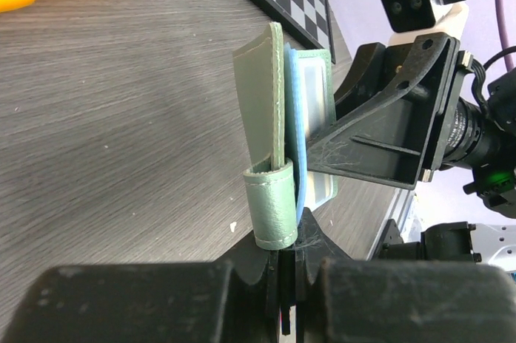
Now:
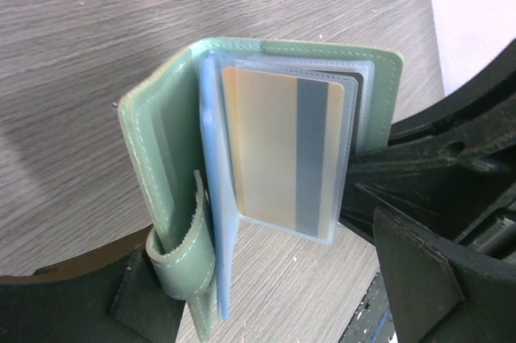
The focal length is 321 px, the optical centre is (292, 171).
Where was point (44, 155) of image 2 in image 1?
[55, 181]
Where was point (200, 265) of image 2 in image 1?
moved
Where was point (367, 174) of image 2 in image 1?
moved
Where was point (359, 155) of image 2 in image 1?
moved
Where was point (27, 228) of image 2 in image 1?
[41, 233]
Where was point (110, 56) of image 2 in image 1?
[102, 114]
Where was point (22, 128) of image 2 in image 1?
[41, 162]
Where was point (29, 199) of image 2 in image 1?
[44, 212]
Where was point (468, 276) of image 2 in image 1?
on the gripper
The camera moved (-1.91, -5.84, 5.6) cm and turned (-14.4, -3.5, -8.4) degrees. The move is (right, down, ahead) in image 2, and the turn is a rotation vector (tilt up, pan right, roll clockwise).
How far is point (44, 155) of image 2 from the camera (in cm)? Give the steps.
Same point in image 1: (55, 181)
Lens distortion: small
Corrected for the turn = (55, 181) rotated by (14.4, 3.5, 8.4) degrees = (83, 67)
Shift in y = 67 - 155 = -88 px
Pixels from centre = 67 - 171 = -104 px
Depth = (focal length * move down - pixels from centre * move ahead) / shift = (321 * (-5.84) - (-104) * 5.6) / (-88) = (-1874.64 - (-582.4)) / (-88) = -1292.24 / (-88) = 14.7 cm
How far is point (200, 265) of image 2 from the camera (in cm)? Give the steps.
Same point in image 1: it moved, so can't triangulate
Estimated depth ≈ 10.3 cm
